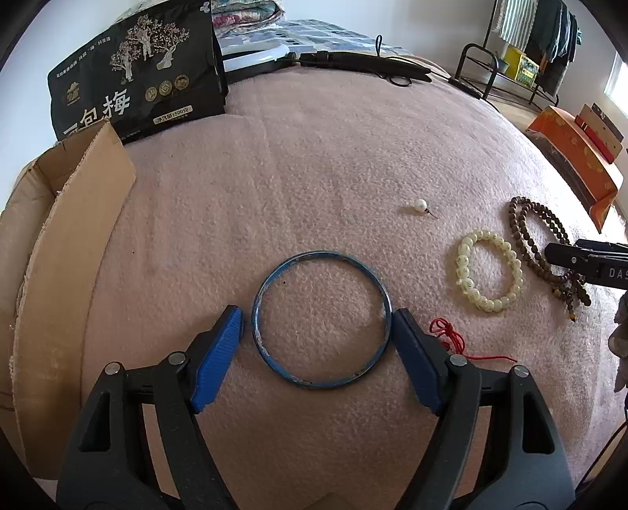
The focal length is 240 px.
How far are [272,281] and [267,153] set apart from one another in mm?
106

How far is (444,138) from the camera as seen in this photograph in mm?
203

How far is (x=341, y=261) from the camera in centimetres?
13.0

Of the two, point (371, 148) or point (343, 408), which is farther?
point (371, 148)

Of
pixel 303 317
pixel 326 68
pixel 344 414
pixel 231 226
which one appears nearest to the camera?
pixel 344 414

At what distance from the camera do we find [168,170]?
0.169m

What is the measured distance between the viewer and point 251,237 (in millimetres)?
137

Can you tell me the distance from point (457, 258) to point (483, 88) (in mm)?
2100

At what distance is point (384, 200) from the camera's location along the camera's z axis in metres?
0.154

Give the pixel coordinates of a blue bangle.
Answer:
(274, 274)

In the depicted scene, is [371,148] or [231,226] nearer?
[231,226]

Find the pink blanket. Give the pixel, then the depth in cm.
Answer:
(314,157), 17.5 cm

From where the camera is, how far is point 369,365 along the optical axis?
0.329ft

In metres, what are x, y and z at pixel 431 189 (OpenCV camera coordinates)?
(0.087, -0.043, 0.162)

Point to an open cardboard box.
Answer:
(59, 235)

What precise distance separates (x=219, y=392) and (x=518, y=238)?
0.727ft

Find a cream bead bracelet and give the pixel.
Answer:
(465, 261)

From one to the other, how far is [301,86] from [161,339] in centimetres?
30.2

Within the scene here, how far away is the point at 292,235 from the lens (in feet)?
0.452

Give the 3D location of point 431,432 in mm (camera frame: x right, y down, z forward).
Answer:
(58, 91, 83)

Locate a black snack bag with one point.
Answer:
[137,74]

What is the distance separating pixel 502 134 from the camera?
23.4 centimetres

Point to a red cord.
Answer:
(451, 337)
